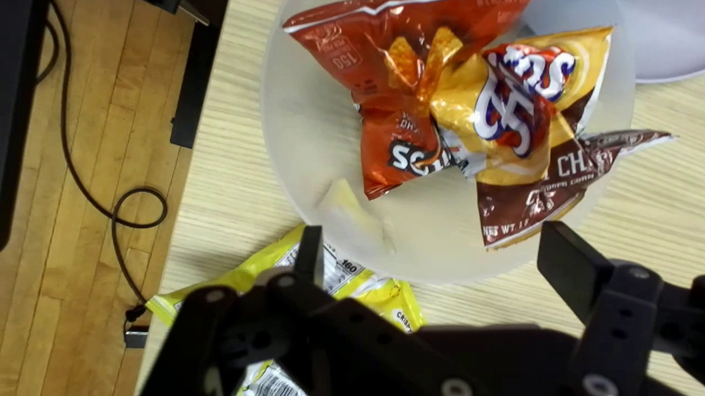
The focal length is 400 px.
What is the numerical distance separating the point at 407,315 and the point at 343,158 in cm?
12.3

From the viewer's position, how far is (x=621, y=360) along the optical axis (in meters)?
0.08

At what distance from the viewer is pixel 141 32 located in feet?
3.04

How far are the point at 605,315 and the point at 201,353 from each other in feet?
0.30

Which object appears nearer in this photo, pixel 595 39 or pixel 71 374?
pixel 595 39

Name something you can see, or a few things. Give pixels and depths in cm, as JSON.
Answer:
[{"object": "yellow chip bag", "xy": [396, 303], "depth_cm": 29.2}, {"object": "frosted white bowl", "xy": [429, 241], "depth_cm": 28.3}, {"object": "red chip bag", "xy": [396, 109], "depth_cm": 23.2}, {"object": "yellow-brown chip bag", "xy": [513, 126], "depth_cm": 20.1}]

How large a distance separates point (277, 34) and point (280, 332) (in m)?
0.14

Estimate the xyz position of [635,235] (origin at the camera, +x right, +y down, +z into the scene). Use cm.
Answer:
(23.1, 3.1, 33.3)

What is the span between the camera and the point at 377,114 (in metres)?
0.25

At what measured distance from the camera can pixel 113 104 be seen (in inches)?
37.33

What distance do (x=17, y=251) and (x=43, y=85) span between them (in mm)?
410

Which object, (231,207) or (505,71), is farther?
(231,207)

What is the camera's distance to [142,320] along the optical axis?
105.6cm

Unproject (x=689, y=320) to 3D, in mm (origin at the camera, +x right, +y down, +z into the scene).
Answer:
(91, 34, 110)

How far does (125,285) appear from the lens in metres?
1.03

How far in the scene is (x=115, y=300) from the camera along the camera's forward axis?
1.04m

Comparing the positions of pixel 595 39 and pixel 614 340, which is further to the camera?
pixel 595 39

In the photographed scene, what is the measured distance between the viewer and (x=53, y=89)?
92.8 centimetres
